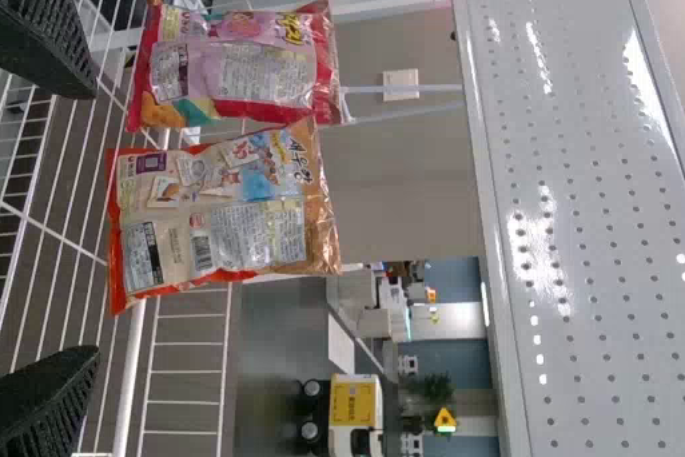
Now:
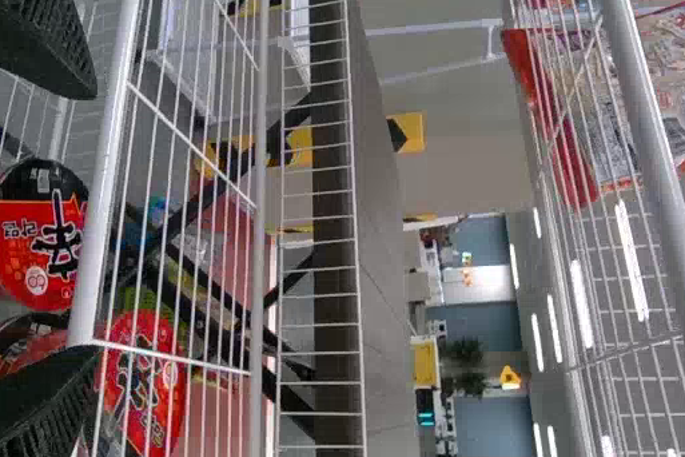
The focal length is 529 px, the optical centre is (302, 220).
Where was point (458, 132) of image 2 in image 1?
[431, 177]
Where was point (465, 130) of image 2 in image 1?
[437, 174]
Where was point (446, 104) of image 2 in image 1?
[420, 149]
